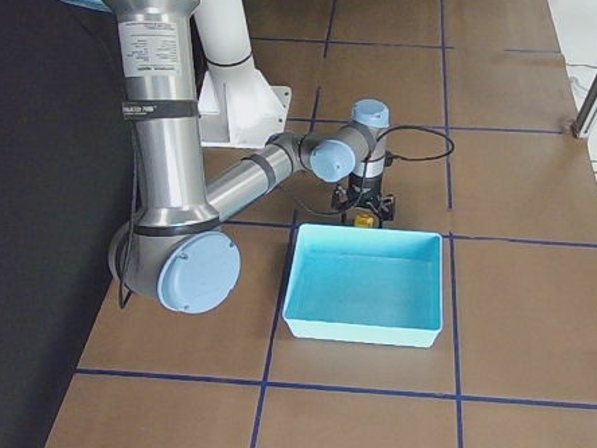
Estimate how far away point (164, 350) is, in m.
1.065
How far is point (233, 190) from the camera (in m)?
0.885
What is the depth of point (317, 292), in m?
1.141
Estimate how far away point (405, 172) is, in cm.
135.6
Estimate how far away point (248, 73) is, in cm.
132.4
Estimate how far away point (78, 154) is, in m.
1.145
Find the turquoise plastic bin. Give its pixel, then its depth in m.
(371, 285), 1.149 m
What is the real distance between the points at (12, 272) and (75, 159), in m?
0.307
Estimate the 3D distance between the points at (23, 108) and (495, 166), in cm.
110.6
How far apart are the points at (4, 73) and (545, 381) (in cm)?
117.5
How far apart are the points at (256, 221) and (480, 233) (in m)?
0.568
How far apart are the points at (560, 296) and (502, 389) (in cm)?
27.6
